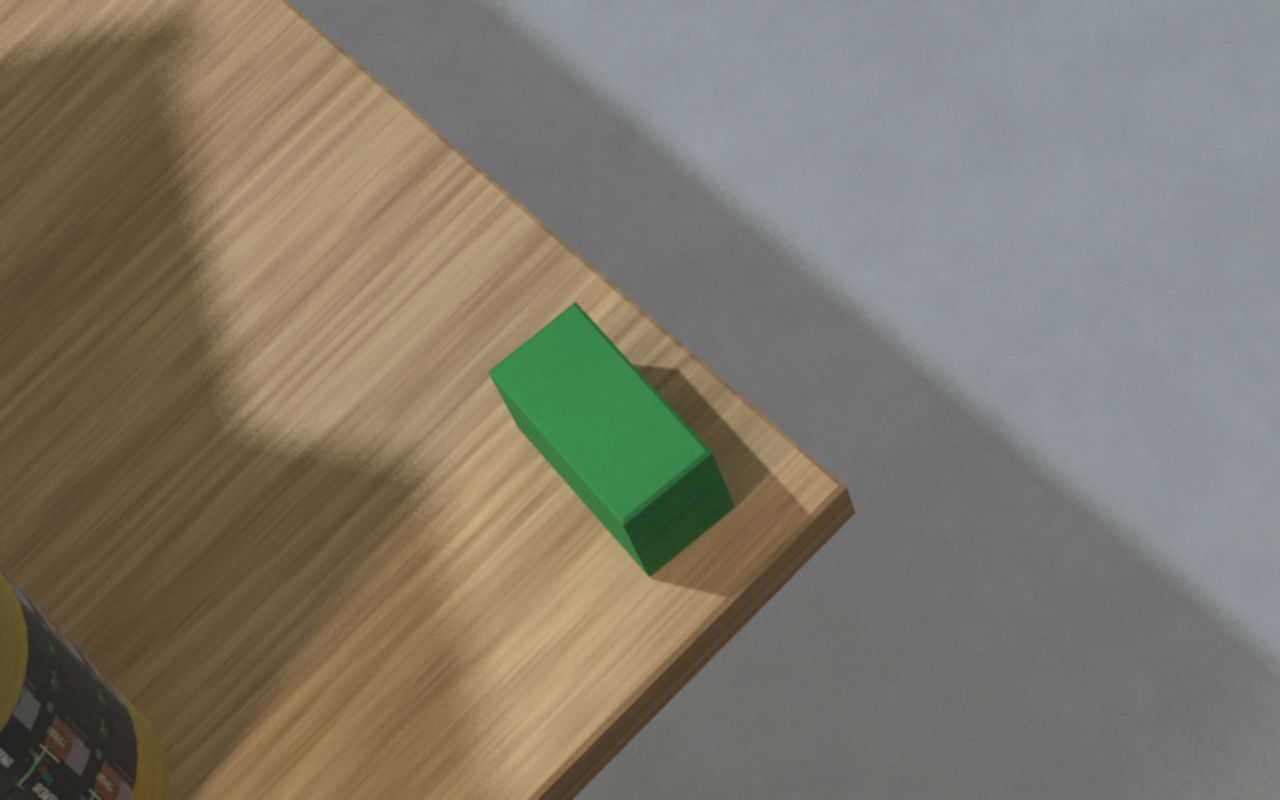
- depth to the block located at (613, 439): 124 cm
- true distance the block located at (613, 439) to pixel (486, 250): 13 cm
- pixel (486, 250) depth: 134 cm
